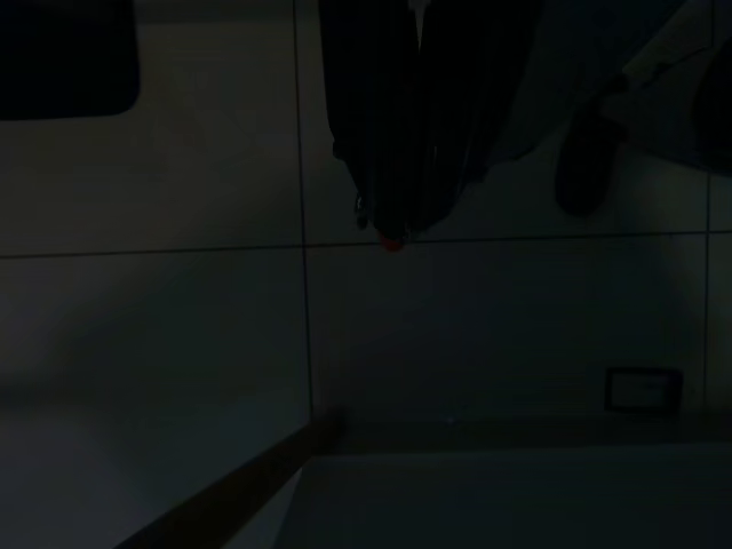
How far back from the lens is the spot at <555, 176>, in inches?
25.5 in
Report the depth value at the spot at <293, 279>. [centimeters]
67.1 cm
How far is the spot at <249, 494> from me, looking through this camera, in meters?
0.397 m
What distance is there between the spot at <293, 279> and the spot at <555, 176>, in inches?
16.0 in
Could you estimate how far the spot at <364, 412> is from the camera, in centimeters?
69.2 cm
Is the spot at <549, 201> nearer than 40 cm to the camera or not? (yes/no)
no
